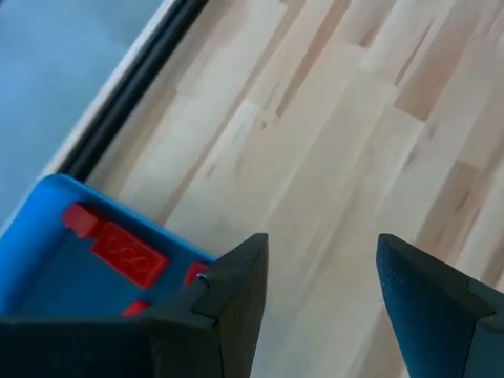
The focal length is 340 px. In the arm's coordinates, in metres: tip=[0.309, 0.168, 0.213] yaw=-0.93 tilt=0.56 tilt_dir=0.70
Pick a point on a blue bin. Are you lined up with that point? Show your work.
Blue bin: at (32, 261)
Spot straight below the gripper: (318, 260)
Gap right in the picture ≈ -0.266 m
Gap up in the picture ≈ -0.001 m
Picture right, in the arm's axes = (cos(yaw), sin(yaw)) = (cos(-0.93), sin(-0.93)) = (0.598, -0.802)
Picture up, in the arm's axes = (-sin(yaw), cos(yaw)) = (0.802, 0.598)
Move = gap right * picture right + gap up * picture up = -0.266 * (0.598, -0.802) + (-0.001) * (0.802, 0.598) = (-0.160, 0.213) m
New position = tip + move = (0.309, 0.168) + (-0.160, 0.213) = (0.149, 0.381) m
Distance to move = sqrt((-0.160)^2 + 0.213^2) = 0.266 m
Lined up (within 0.02 m)? 0.266 >= 0.02, so no
